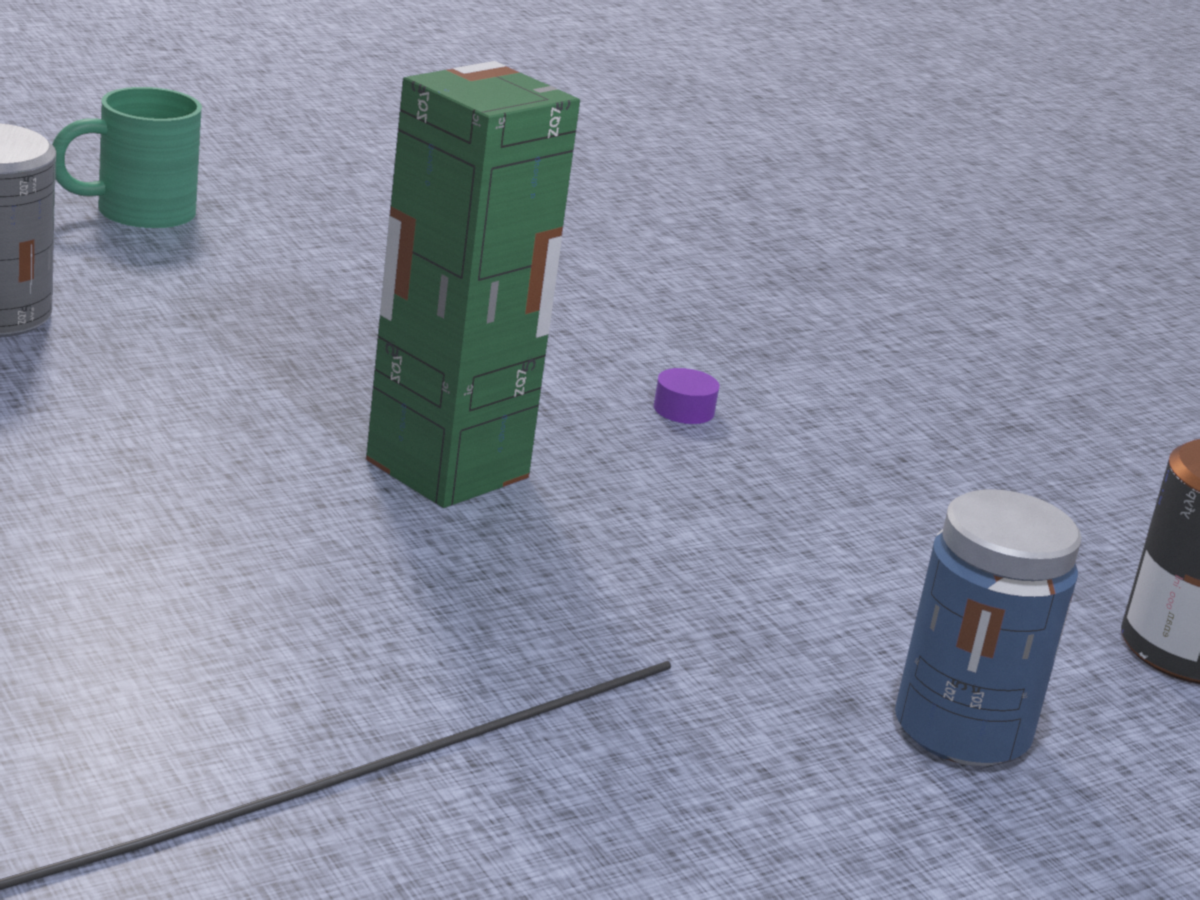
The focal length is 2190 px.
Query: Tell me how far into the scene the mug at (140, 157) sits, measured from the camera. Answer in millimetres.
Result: It's about 1451mm away.
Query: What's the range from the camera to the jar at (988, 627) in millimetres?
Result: Roughly 996mm from the viewpoint.
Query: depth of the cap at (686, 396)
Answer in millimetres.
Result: I'd say 1312mm.
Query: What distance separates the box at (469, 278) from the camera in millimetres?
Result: Its depth is about 1125mm.
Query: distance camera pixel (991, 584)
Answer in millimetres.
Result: 989mm or so.
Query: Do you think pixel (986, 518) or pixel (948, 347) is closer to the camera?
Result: Pixel (986, 518).
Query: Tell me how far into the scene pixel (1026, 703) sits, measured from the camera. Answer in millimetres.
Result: The depth is 1020mm.
